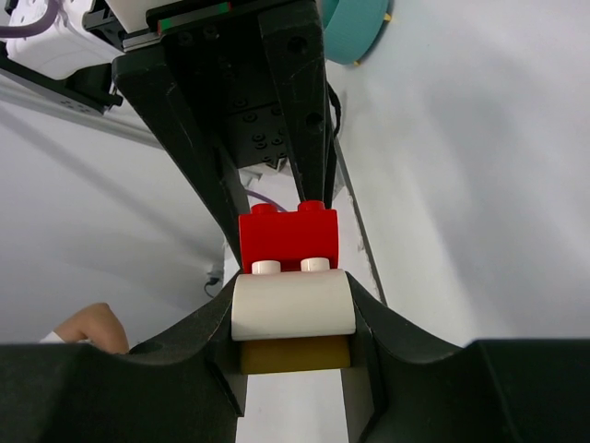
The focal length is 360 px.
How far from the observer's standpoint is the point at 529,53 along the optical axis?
33.3 cm

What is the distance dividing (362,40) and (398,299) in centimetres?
42.0

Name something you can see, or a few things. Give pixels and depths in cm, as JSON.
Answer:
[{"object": "white brick", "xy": [293, 305], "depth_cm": 9.9}]

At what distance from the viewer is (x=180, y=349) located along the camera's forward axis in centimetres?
7.3

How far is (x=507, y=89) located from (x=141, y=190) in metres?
1.038

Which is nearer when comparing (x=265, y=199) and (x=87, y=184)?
(x=265, y=199)

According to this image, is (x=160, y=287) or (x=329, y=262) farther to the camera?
(x=160, y=287)

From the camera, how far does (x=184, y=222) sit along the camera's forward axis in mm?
1249

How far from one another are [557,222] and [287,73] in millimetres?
250

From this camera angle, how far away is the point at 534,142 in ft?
1.015

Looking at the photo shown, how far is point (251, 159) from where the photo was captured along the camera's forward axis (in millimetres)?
216

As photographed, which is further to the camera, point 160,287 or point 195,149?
point 160,287

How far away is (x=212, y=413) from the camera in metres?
0.074

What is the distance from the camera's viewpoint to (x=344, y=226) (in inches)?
21.63

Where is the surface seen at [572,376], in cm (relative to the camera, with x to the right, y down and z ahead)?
(2.4, 1.3, 3.2)

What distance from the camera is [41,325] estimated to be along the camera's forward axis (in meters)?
1.489

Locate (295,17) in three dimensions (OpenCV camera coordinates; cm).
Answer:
(-0.2, -7.5, 12.9)

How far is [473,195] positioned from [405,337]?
314 millimetres
